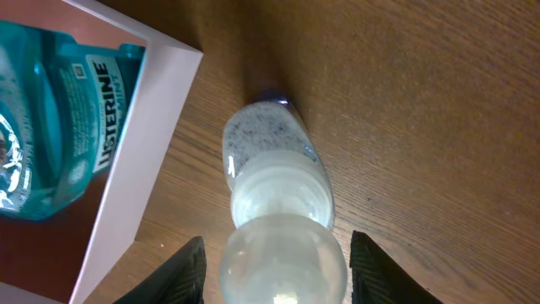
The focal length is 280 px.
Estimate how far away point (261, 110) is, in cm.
12.6
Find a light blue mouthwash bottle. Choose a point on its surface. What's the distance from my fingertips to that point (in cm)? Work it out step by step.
Where the fingertips would meet: at (266, 251), depth ≈ 9.5 cm
Light blue mouthwash bottle: at (68, 81), depth ≈ 10.5 cm
Ahead = object depth - fingertip depth = 10.5 - 9.5 = 1.0 cm
Right of the fingertips ≈ -7.7 cm
Down from the fingertips ≈ -6.2 cm
Straight-line distance = sqrt(ahead^2 + right^2 + down^2) = sqrt(1.0^2 + (-7.7)^2 + (-6.2)^2) = 9.9 cm
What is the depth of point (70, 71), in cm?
10.6
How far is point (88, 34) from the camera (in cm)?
21.1
